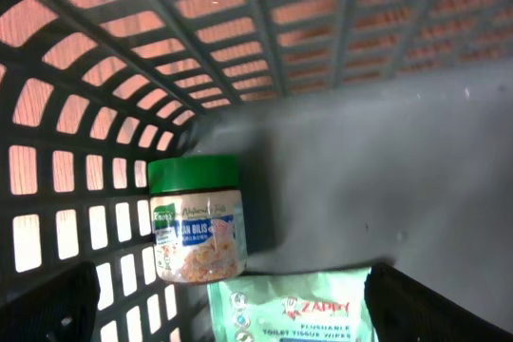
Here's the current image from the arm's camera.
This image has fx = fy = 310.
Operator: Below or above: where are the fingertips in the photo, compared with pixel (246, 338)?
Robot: Above.
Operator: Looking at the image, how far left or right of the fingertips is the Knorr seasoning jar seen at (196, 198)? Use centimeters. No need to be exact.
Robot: 2 cm to the left.
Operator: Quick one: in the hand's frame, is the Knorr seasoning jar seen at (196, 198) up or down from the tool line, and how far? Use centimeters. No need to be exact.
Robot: 3 cm down.
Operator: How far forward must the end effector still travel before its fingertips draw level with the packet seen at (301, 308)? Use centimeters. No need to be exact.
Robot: 8 cm.
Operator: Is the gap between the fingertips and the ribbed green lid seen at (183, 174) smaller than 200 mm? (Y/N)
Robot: Y.
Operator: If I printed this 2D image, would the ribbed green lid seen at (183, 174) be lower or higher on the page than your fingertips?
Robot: Higher.
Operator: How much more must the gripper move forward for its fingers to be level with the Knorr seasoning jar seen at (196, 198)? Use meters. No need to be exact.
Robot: 0.10 m.
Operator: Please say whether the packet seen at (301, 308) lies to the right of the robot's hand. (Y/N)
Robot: Y.
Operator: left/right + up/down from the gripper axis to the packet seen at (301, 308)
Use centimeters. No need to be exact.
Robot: 5 cm to the right; 11 cm down.
